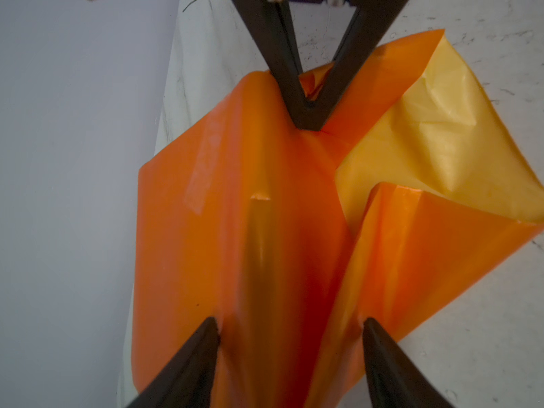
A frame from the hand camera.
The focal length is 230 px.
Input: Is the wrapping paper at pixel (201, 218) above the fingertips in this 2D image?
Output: Yes
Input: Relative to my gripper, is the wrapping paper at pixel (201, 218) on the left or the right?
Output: Left
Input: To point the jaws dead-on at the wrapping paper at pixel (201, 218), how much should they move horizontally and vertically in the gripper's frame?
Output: Left: 4.6 cm, up: 2.9 cm
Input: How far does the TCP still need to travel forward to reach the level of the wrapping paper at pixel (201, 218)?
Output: 3.8 cm
